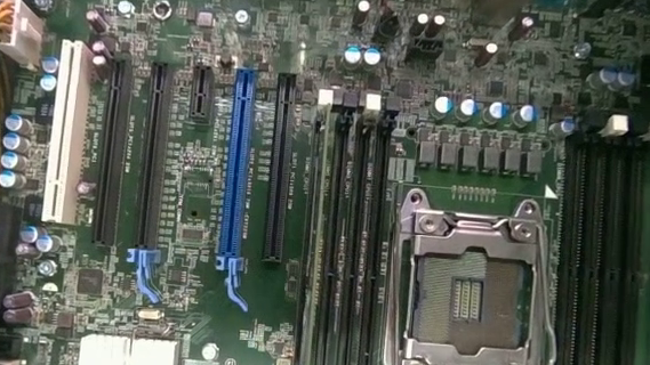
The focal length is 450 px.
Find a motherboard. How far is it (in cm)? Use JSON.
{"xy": [282, 191], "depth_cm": 21.9}
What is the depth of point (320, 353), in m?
0.215
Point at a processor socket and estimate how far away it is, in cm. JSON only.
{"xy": [468, 324], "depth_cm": 21.5}
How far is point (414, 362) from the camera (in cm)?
21.3
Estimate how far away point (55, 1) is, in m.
0.224
